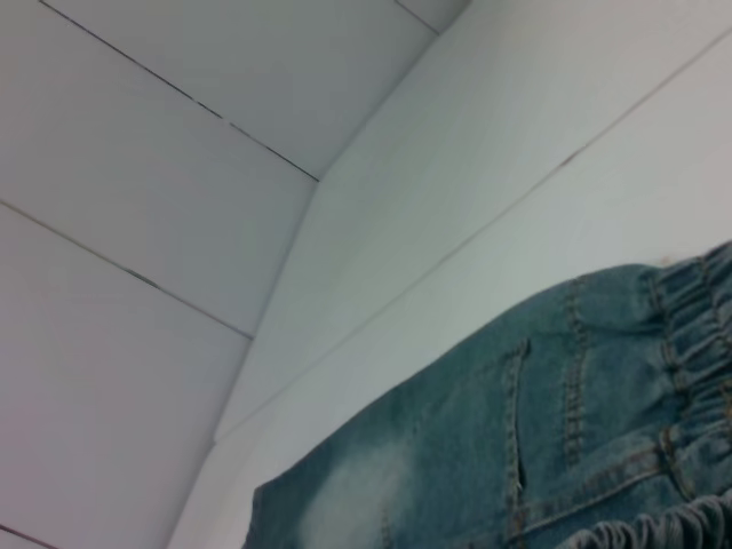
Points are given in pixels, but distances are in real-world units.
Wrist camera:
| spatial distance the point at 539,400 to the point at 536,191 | 21.1 cm. |
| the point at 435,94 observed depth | 92.1 cm. |
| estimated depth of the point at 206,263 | 108.7 cm. |
